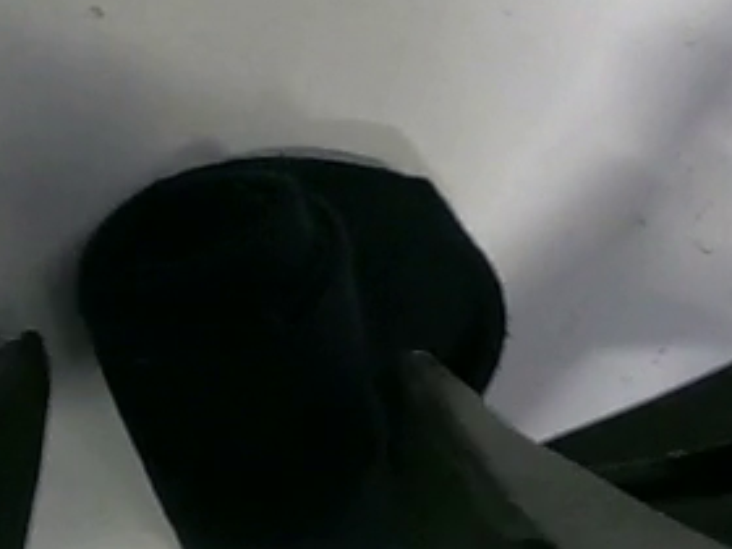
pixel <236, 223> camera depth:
15 cm
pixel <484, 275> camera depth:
21 cm
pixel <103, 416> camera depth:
17 cm
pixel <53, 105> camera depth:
13 cm
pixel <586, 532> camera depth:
8 cm
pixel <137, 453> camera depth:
17 cm
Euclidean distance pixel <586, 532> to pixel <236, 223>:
8 cm
